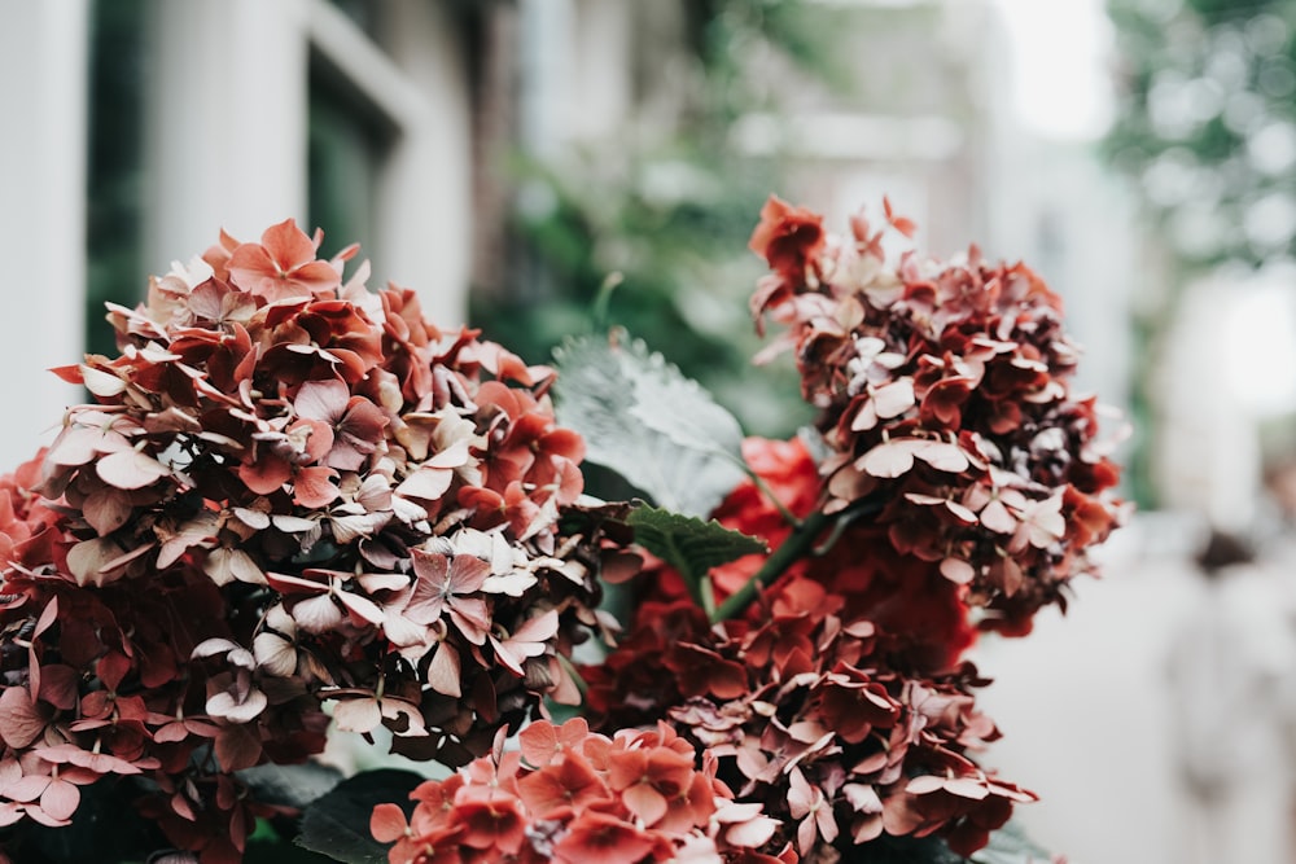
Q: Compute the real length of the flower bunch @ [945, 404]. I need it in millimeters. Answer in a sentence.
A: The longest side of the flower bunch @ [945, 404] is approximately 160 mm.
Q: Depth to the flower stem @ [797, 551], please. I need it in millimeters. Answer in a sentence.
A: From the viewpoint of this photo, the flower stem @ [797, 551] is 611 mm away.
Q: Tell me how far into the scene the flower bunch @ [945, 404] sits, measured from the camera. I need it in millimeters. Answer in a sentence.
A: Measured from the camera, the flower bunch @ [945, 404] is 556 mm away.
